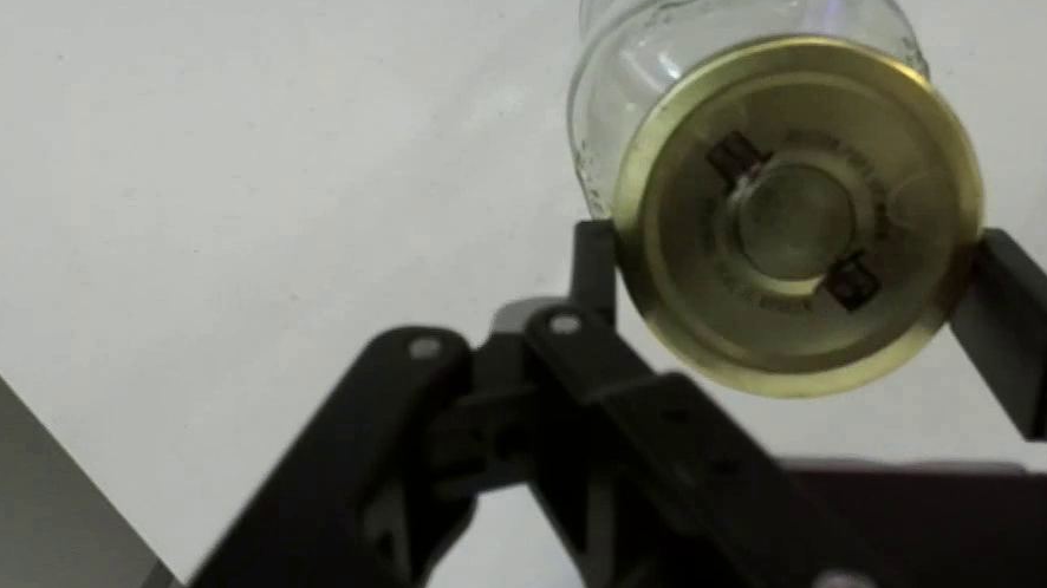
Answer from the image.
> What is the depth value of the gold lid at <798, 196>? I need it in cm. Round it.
15 centimetres, roughly.
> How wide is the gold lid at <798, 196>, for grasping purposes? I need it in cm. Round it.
Roughly 6 centimetres.
